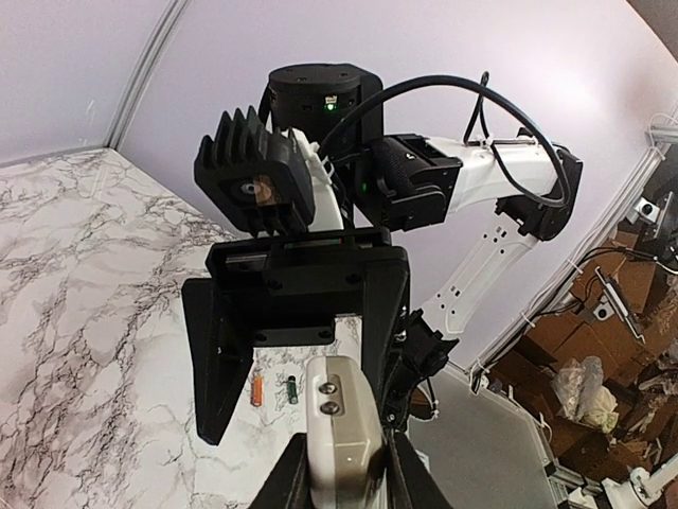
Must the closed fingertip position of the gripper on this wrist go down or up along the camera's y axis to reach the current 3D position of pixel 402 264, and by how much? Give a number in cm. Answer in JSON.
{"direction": "up", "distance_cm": 5.2}

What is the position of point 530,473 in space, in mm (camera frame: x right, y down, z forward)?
(382, 437, 584)

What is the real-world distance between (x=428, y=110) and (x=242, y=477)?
642 millimetres

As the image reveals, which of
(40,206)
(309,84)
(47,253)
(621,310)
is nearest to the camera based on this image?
(309,84)

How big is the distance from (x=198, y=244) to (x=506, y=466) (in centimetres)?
71.2

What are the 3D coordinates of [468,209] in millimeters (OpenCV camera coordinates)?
(247, -105, 685)

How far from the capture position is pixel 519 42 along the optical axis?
1.787ft

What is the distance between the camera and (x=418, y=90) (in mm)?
606

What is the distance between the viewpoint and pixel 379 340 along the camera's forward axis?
0.147 meters

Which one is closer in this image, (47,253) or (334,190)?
(334,190)

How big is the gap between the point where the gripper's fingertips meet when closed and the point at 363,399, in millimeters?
16

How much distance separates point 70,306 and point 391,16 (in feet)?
2.278

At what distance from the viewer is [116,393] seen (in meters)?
0.290

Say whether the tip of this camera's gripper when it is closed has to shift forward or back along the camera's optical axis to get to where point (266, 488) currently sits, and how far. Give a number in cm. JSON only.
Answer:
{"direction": "back", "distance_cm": 3.0}

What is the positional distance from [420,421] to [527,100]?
62.1 cm

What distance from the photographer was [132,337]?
358 mm

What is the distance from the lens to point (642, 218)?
598 millimetres

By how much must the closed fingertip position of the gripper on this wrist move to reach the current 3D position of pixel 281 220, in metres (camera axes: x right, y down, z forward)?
(-0.029, -0.071, 0.058)

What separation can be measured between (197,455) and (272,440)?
95 millimetres

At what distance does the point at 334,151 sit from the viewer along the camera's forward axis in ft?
0.706

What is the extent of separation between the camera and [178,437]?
0.298 meters

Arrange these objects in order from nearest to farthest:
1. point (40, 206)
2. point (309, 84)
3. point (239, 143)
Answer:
point (239, 143)
point (309, 84)
point (40, 206)

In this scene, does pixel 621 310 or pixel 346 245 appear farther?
pixel 621 310

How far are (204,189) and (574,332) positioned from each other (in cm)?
247.7

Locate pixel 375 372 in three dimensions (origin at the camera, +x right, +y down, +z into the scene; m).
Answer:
(0.012, 0.045, 0.141)

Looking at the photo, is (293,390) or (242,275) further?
(293,390)

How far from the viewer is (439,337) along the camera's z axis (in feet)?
1.617
